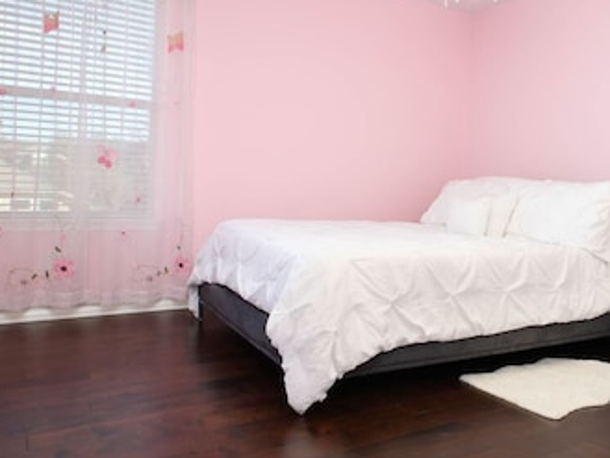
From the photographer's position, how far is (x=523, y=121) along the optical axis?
421 cm

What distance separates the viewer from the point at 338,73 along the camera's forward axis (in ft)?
14.2

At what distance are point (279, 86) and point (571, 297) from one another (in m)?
2.51

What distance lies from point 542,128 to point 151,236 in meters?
2.87

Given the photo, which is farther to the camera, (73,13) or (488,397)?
(73,13)

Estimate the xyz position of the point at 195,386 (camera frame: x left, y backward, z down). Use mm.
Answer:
(439, -2614, 672)

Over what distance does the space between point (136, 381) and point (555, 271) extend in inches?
80.3

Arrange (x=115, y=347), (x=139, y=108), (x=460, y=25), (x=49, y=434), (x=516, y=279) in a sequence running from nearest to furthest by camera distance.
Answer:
(x=49, y=434) → (x=516, y=279) → (x=115, y=347) → (x=139, y=108) → (x=460, y=25)

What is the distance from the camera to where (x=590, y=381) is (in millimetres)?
2470

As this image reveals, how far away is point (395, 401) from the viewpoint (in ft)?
7.81

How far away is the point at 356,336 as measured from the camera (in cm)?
230

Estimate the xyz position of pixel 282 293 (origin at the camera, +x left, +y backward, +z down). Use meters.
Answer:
(0.07, -2.35, 0.26)

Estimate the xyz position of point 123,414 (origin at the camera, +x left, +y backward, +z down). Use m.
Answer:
(0.65, -2.33, 0.69)

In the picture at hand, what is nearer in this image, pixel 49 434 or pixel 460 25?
pixel 49 434

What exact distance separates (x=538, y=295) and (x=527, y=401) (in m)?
0.63

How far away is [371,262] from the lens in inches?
92.9

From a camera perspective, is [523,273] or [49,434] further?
[523,273]

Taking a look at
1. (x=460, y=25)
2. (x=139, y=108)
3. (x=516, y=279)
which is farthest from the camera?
(x=460, y=25)

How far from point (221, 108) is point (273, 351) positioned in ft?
6.79

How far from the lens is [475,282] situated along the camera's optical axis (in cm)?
256

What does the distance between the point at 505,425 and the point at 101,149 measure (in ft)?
9.29

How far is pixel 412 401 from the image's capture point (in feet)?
7.78

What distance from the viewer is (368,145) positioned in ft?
14.7
